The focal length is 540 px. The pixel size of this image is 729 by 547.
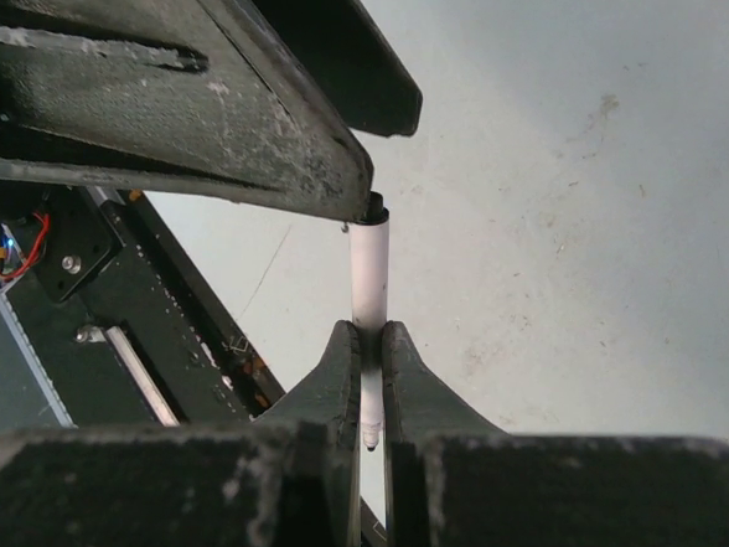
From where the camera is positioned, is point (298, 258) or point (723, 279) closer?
point (723, 279)

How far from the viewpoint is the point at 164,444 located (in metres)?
0.04

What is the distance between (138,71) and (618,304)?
0.903 feet

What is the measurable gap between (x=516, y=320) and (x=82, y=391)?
0.31m

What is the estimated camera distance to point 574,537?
0.03m

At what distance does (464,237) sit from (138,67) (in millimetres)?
255

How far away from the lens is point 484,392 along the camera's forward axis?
1.016 feet

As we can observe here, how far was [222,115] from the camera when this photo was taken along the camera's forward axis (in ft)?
0.30

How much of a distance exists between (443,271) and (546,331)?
2.74 inches

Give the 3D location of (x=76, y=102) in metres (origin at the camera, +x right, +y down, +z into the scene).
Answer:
(-0.053, -0.031, 0.098)

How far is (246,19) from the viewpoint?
0.09m

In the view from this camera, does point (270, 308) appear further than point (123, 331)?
No

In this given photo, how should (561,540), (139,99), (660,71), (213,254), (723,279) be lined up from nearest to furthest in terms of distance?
(561,540) < (139,99) < (723,279) < (660,71) < (213,254)

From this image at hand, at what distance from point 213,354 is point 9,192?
0.19 m

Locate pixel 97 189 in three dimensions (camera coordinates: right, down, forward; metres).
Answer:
(-0.207, -0.065, 0.414)

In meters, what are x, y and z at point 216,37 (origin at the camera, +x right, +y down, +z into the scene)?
(-0.024, -0.038, 0.086)

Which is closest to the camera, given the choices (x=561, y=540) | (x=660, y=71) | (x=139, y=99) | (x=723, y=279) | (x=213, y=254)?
(x=561, y=540)

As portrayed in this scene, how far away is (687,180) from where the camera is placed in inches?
11.45

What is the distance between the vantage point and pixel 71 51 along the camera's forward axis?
91mm

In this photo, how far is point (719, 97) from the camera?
0.29m

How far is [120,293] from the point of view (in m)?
0.40

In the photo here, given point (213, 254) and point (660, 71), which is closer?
point (660, 71)

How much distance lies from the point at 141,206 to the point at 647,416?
1.208 ft
